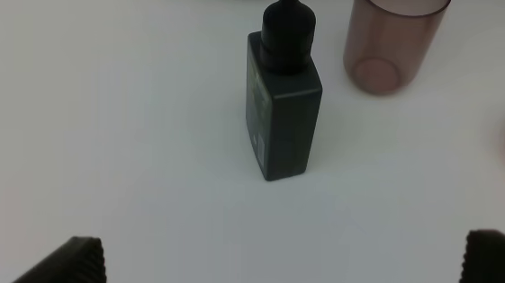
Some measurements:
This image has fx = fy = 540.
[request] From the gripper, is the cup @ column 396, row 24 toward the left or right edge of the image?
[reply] right
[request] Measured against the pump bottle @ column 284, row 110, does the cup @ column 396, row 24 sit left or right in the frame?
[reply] right
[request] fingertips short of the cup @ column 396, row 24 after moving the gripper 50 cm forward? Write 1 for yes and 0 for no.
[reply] 0
